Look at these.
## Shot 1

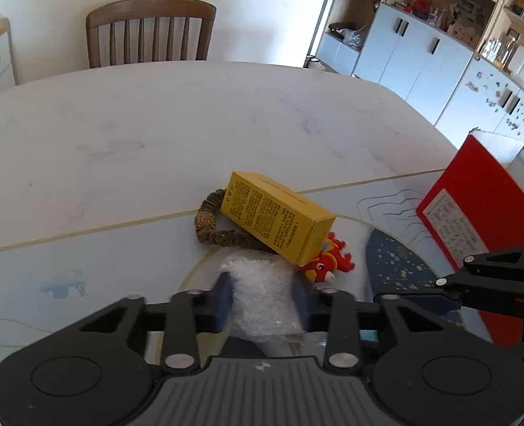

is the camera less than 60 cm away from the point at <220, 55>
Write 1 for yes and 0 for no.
0

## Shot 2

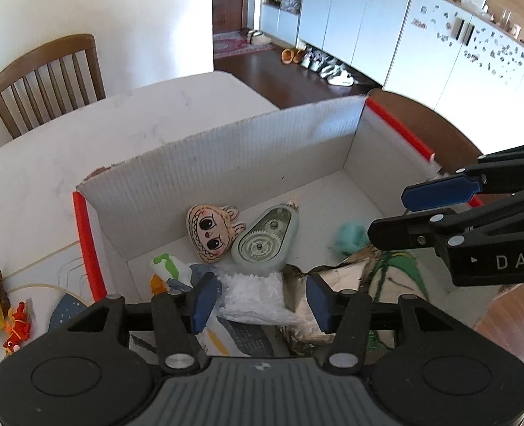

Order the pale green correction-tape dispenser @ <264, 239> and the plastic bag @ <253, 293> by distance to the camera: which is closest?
The plastic bag

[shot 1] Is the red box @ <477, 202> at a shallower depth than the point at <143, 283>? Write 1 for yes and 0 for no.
0

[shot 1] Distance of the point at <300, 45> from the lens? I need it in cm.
113.4 cm

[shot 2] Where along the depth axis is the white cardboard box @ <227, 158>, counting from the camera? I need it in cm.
23.1 cm

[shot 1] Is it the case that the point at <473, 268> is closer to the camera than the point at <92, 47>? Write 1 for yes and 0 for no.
1

